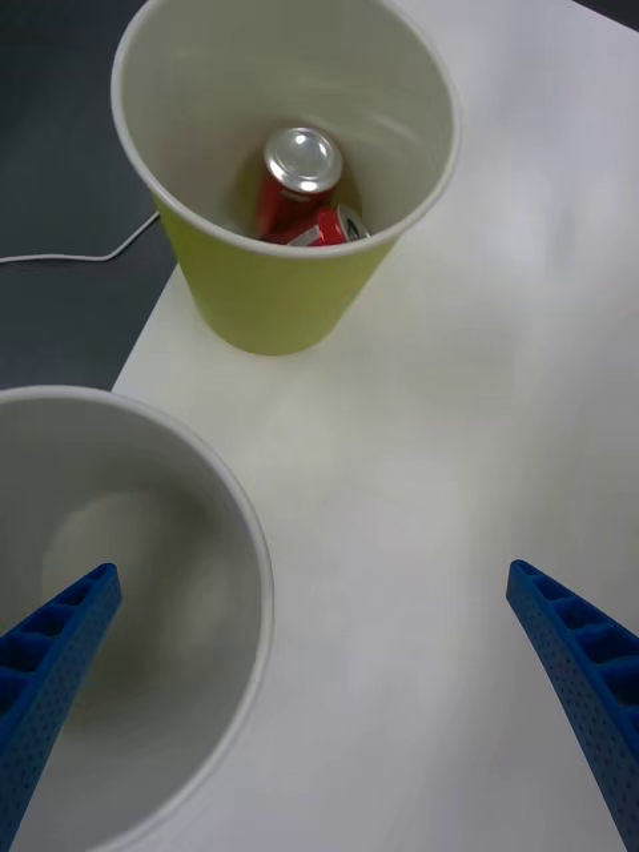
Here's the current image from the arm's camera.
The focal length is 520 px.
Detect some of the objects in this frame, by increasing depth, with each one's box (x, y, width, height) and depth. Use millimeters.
- yellow-green bucket: [112, 0, 347, 354]; 370 mm
- red soda can: [256, 128, 86, 109]; 402 mm
- white bucket: [0, 387, 273, 465]; 426 mm

